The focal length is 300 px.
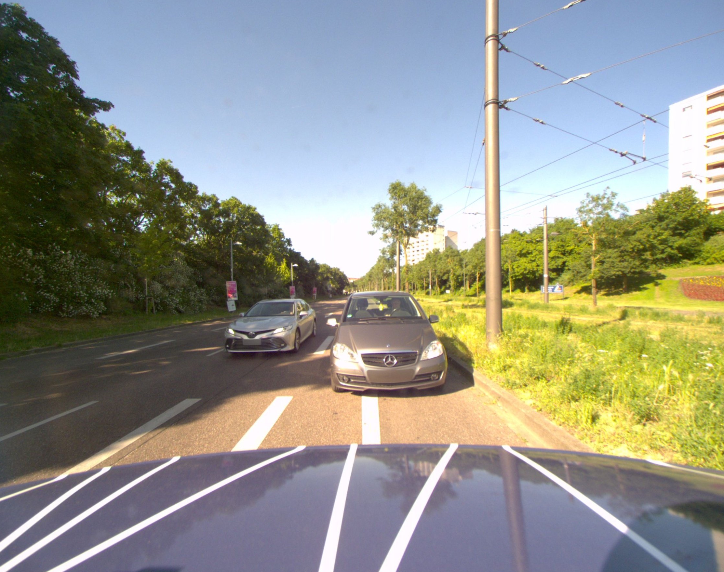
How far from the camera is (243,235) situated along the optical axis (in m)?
29.7

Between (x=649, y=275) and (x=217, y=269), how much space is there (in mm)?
51592

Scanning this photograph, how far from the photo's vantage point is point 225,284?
28907mm

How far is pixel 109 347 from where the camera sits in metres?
10.4

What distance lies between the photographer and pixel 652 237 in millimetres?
37628

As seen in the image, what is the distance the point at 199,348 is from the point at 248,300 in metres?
23.9

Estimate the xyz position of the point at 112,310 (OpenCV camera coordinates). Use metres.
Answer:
(-13.92, 1.34, 16.01)

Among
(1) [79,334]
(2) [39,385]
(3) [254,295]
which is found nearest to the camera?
(2) [39,385]

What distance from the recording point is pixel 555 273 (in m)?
46.9

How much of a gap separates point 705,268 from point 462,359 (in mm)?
47014

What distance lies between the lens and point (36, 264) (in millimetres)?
13777

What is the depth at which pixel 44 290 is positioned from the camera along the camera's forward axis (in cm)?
1321

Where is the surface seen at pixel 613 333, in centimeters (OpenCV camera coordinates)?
(695, 133, 838)

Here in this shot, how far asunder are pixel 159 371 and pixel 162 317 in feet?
47.8

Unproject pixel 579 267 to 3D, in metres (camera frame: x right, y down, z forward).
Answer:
(26.24, -2.13, 36.83)

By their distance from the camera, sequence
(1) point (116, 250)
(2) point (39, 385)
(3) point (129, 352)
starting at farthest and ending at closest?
(1) point (116, 250) → (3) point (129, 352) → (2) point (39, 385)

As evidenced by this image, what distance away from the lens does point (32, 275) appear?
13071 mm

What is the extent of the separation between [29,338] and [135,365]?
798cm

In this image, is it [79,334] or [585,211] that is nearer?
[79,334]

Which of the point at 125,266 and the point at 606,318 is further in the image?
the point at 125,266

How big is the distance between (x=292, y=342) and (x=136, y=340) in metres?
9.15

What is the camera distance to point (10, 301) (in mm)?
12055

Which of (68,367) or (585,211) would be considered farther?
(585,211)
